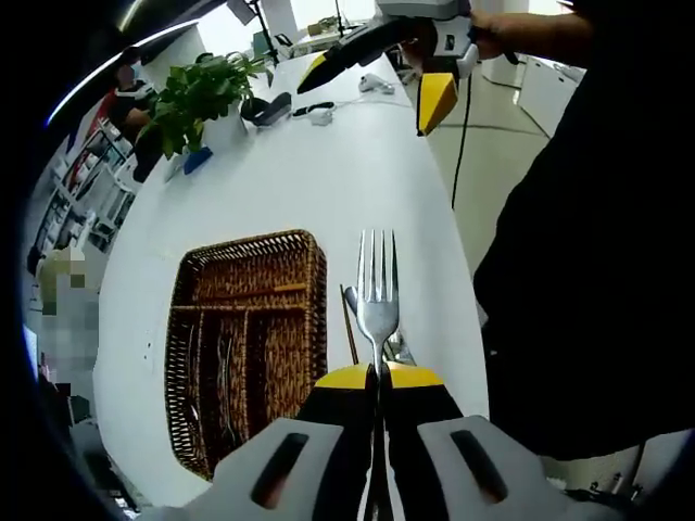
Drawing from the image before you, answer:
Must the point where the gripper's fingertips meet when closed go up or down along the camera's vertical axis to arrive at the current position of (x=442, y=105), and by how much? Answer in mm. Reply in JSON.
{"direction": "up", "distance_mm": 153}

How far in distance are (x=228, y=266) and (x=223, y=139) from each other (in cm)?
44.1

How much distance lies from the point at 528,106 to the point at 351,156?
256.7cm

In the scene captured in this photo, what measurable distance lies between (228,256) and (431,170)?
0.37m

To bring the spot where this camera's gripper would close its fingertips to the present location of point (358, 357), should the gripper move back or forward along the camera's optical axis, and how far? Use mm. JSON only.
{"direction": "forward", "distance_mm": 129}

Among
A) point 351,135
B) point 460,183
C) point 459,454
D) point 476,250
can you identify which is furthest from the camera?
point 460,183

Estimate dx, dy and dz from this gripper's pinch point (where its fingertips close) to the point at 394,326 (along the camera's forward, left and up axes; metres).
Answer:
(0.004, -0.017, 0.016)

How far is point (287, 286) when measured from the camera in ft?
0.95

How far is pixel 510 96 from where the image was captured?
184.7 cm

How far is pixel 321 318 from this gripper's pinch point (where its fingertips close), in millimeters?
152

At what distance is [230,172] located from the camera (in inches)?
17.89

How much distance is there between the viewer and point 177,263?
0.36 m

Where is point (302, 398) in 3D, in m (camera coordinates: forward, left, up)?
(0.234, 0.080, -0.158)

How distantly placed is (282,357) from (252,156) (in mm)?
473

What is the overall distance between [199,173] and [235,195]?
26.6 centimetres

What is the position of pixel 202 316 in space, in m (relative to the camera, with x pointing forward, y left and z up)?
(0.247, 0.228, -0.067)

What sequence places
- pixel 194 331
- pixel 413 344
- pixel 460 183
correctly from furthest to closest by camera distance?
1. pixel 460 183
2. pixel 194 331
3. pixel 413 344

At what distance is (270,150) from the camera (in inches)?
18.16

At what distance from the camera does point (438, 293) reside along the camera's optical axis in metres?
0.27

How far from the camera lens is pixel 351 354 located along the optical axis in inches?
10.09

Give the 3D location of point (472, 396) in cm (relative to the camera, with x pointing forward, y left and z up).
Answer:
(21.5, -12.0, -15.1)

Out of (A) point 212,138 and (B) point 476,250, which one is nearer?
(A) point 212,138

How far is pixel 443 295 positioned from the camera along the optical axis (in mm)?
272

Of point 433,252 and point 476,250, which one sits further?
point 476,250

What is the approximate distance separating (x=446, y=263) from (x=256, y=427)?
0.32 metres

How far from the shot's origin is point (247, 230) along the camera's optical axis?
1.174 ft

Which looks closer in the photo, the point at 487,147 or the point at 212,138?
the point at 212,138
